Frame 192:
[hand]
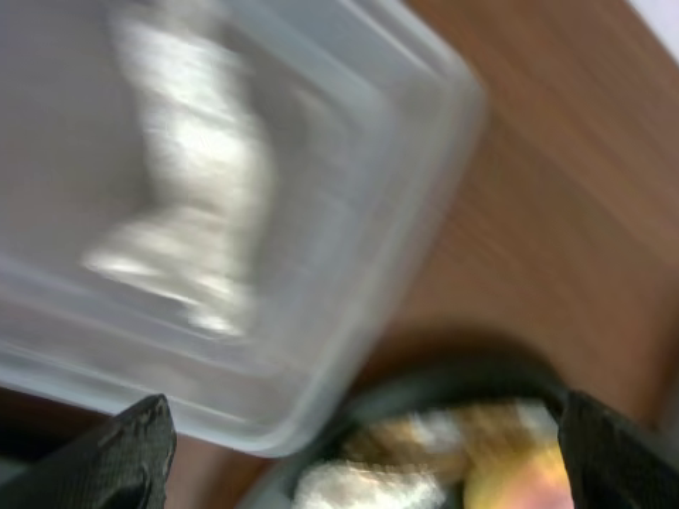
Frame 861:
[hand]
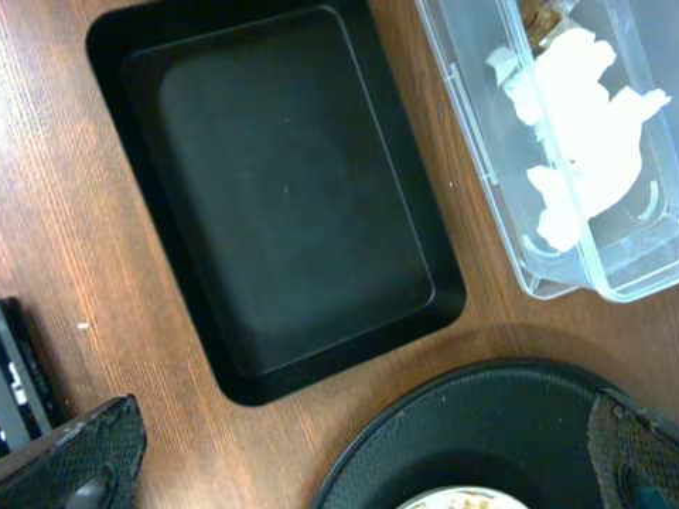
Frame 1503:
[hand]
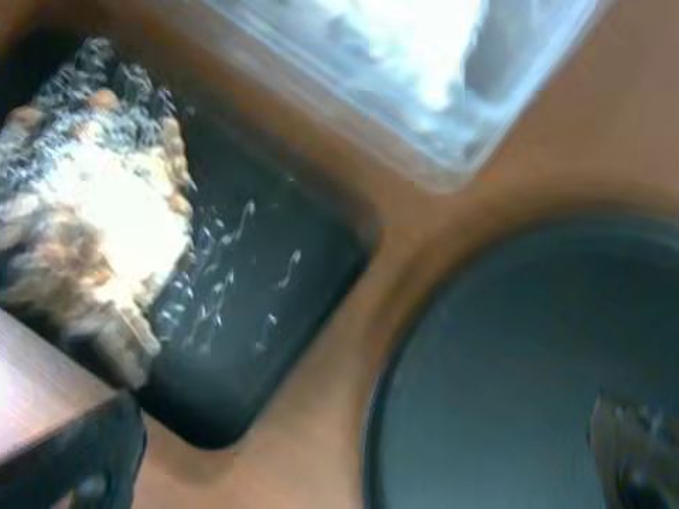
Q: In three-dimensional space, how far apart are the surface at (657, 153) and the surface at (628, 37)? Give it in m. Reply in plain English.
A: Between the surface at (657, 153) and the surface at (628, 37), the distance is 0.100 metres.
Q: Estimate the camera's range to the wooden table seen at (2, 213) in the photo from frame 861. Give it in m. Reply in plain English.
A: The camera is separated from the wooden table seen at (2, 213) in the photo from frame 861 by 0.319 metres.
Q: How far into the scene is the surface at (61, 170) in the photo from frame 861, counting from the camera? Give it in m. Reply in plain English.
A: Seen from the camera, the surface at (61, 170) in the photo from frame 861 lies at a depth of 0.325 metres.
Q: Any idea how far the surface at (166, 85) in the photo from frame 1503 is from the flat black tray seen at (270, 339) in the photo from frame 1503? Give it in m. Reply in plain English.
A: The vector from the surface at (166, 85) in the photo from frame 1503 to the flat black tray seen at (270, 339) in the photo from frame 1503 has a length of 0.199 metres.
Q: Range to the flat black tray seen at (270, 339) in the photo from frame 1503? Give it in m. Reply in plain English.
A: From where the picture was taken, the flat black tray seen at (270, 339) in the photo from frame 1503 is about 0.330 metres away.
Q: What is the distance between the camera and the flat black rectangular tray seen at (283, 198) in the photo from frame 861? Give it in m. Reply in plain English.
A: From where the picture was taken, the flat black rectangular tray seen at (283, 198) in the photo from frame 861 is about 0.350 metres away.
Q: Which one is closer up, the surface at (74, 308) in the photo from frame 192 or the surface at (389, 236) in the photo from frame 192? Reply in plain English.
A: Measured from the camera, the closer of the surface at (74, 308) in the photo from frame 192 and the surface at (389, 236) in the photo from frame 192 is the surface at (74, 308) in the photo from frame 192.
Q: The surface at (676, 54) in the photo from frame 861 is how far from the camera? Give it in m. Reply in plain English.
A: Seen from the camera, the surface at (676, 54) in the photo from frame 861 lies at a depth of 0.365 metres.
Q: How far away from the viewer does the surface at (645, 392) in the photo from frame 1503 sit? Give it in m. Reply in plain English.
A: Relative to the camera, the surface at (645, 392) in the photo from frame 1503 sits at a depth of 0.335 metres.
